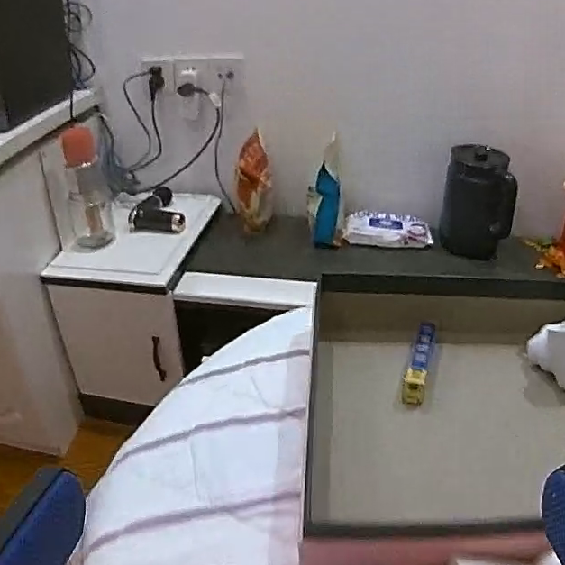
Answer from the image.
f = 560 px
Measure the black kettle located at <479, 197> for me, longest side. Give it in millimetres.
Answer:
242 millimetres
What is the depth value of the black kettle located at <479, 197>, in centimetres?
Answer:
108.5 centimetres
